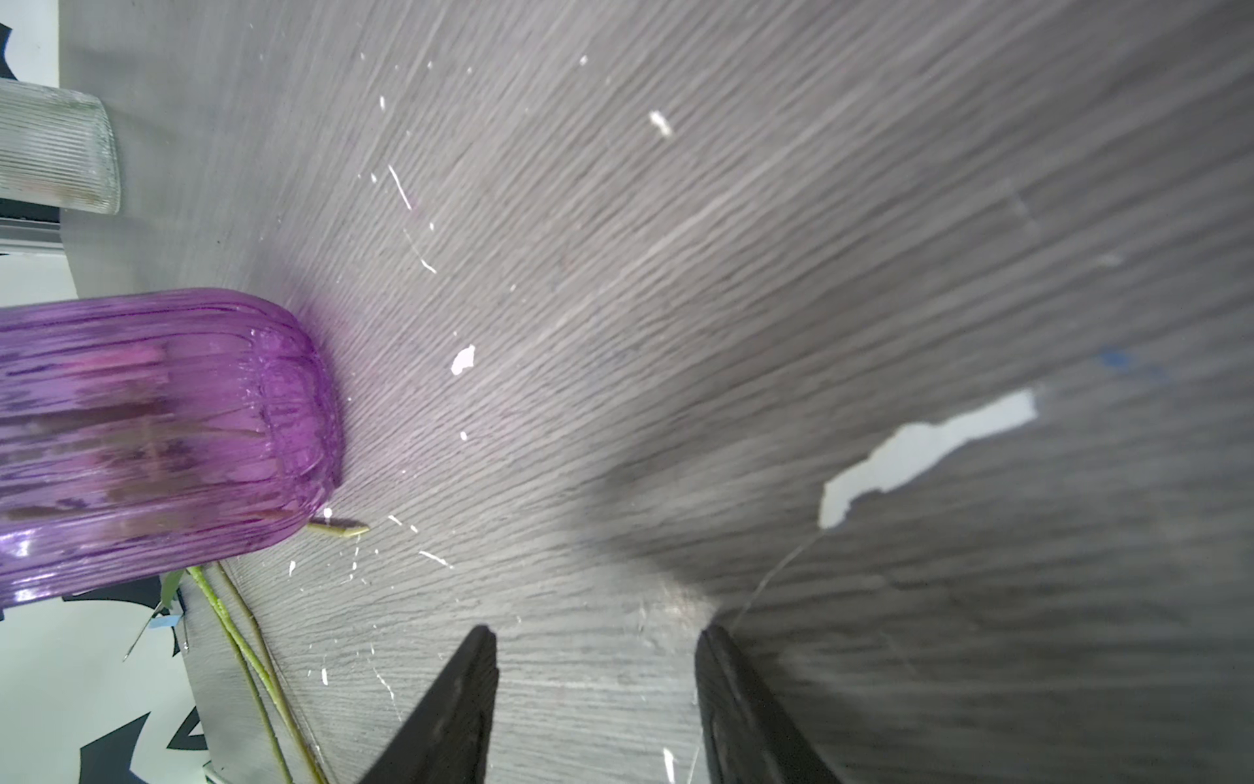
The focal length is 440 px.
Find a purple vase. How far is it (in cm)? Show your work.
Position in the image: (172, 442)
Endpoints: (147, 294), (176, 567)
Size in pixels = sqrt((176 - 147)^2 + (567 - 294)^2) = 275 px
Real size: about 8.9 cm
Distance from the camera = focal length * real size / size in pixels = 440 * 8.9 / 275 = 14.2 cm
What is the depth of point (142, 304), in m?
0.149
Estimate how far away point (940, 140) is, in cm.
6.2
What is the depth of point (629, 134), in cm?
9.0
